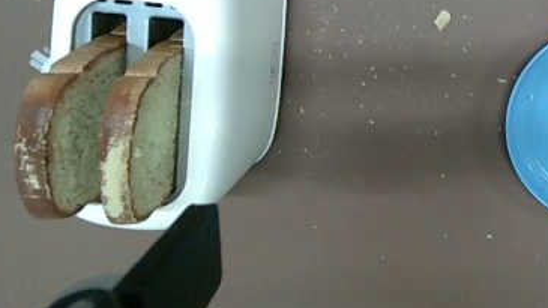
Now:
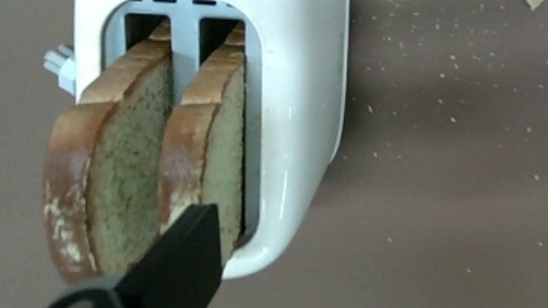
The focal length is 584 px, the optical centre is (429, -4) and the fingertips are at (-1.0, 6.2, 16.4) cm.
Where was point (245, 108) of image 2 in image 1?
[180, 89]
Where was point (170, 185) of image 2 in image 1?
[108, 131]
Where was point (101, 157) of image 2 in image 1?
[61, 111]
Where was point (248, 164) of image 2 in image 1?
[181, 134]
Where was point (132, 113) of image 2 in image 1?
[90, 84]
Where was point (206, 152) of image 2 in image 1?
[139, 109]
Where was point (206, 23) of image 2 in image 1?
[154, 21]
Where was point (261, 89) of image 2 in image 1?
[193, 73]
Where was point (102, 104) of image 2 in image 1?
[66, 73]
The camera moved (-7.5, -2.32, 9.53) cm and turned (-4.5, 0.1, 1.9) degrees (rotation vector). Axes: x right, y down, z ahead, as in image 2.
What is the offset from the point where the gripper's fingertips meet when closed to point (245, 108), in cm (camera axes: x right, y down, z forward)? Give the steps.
In image 1: (180, 89)
Lens distortion: small
Without the rotation = (180, 89) rotated by (4.5, -0.1, -1.9) degrees = (184, 51)
Shift in x = 184 - 245 = -61 px
Pixels from centre = 184 - 429 = -245 px
Depth = (focal length · move right - pixels from centre · move ahead) / shift = (584 · (-7.5) - (-245) · 9.53) / (-61) = (-4380 - (-2334.85)) / (-61) = -2045.15 / (-61) = 33.5 cm
Right of the camera = (x - centre x) · depth / focal length = (245 - 429) · 33.5 / 584 = -10.6 cm
Down from the camera = (y - centre y) · depth / focal length = (108 - (-4)) · 33.5 / 584 = 6.4 cm
From the fingertips = (right, down, depth) - fingertips = (-10.6, 6.4, 33.5) - (-1.0, 6.2, 16.4) = (-9.6, 0.2, 17.1) cm
Between the fingers? no
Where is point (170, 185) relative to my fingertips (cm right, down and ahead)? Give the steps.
In image 1: (108, 131)
Lens distortion: small
Without the rotation = (108, 131) rotated by (4.5, -0.1, -1.9) degrees = (116, 94)
Shift in y = 94 - 185 = -91 px
Pixels from centre = 94 - (-4) = 98 px
Depth = (focal length · move down - pixels from centre · move ahead) / shift = (584 · (-2.32) - 98 · 9.53) / (-91) = (-1354.88 - 933.94) / (-91) = -2288.82 / (-91) = 25.2 cm
Right of the camera ≈ -11.3 cm
Down from the camera ≈ 8.2 cm
From the fingertips = (right, down, depth) - fingertips = (-11.3, 8.2, 25.2) - (-1.0, 6.2, 16.4) = (-10.3, 2.0, 8.8) cm
Between the fingers? no
